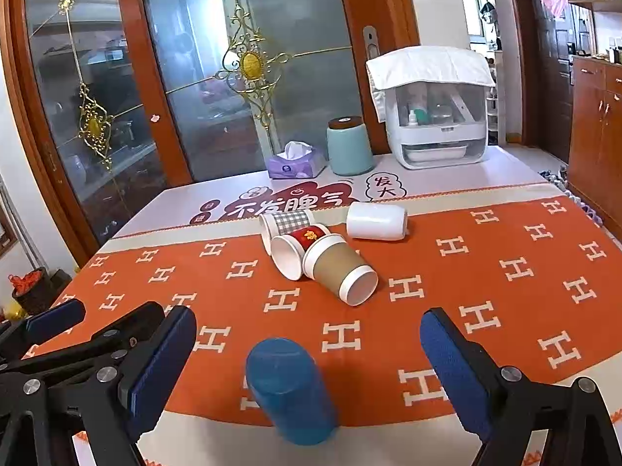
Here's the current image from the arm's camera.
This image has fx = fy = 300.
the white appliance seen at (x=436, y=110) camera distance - 65.7 cm.
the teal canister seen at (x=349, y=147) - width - 10.8 cm.
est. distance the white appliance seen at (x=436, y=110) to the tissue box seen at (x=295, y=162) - 39.3 cm.
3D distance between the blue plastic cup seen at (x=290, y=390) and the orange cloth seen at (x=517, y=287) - 34.0 cm.
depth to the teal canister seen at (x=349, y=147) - 72.8 cm.
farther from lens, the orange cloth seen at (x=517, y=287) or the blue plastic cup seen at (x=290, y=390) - The orange cloth.
